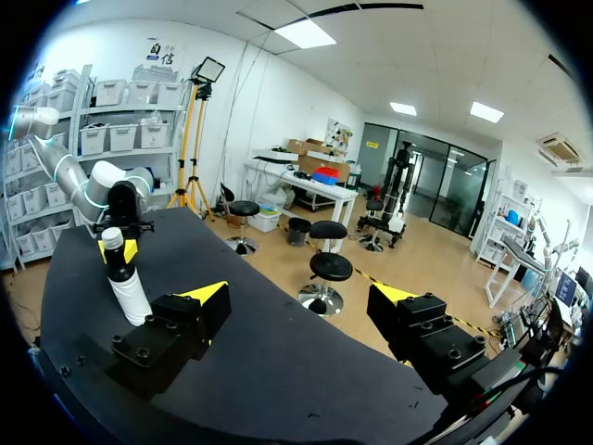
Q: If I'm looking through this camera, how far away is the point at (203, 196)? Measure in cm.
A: 216.2 cm
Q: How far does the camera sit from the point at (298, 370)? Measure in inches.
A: 9.6 in
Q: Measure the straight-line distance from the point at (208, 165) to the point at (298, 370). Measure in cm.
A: 258.7 cm
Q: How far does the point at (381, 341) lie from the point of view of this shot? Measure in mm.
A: 1109 mm
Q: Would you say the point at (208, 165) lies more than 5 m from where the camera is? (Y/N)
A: N
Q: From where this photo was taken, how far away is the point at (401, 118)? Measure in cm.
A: 412.1 cm
